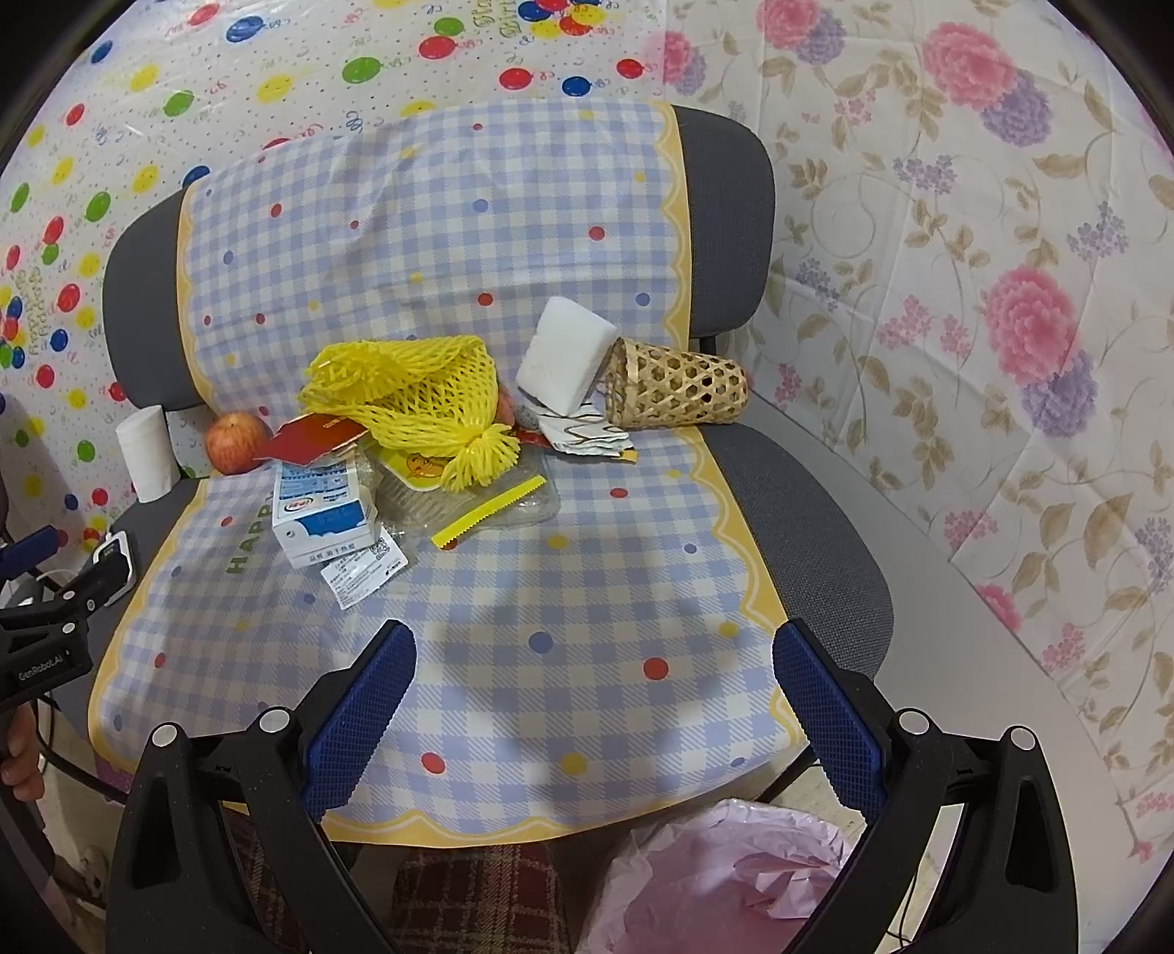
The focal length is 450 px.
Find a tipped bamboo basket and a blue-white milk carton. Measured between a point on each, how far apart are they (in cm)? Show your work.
Tipped bamboo basket: at (676, 382), depth ≈ 41.8 cm
Blue-white milk carton: at (320, 514), depth ≈ 24.8 cm
Gap in the image plane ≈ 27.9 cm
Depth gap = 41.8 - 24.8 = 17.0 cm
Total distance = sqrt(gap in the image plane^2 + depth gap^2) = sqrt(27.9^2 + 17.0^2) = 32.7 cm
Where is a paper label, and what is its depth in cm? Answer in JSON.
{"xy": [365, 571], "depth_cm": 28.7}
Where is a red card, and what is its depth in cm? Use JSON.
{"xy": [312, 437], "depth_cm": 30.0}
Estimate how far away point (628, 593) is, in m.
0.307
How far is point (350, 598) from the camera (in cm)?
27.7
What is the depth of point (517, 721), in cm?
23.6
